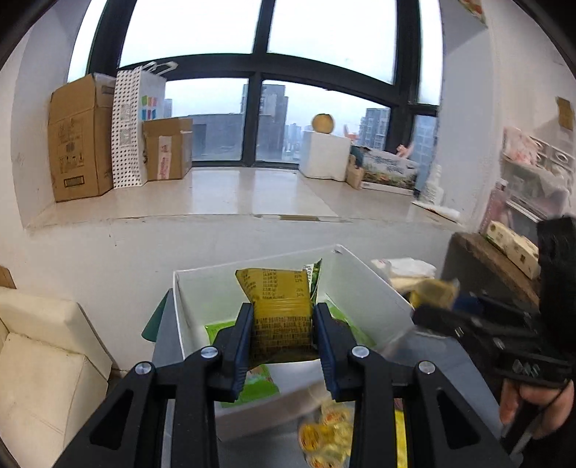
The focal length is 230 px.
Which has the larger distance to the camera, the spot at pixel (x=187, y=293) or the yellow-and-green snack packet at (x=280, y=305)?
the spot at pixel (x=187, y=293)
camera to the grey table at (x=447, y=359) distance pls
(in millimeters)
299 mm
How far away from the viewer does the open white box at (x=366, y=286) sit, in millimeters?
348 mm
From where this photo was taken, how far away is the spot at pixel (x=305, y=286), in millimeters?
122 mm
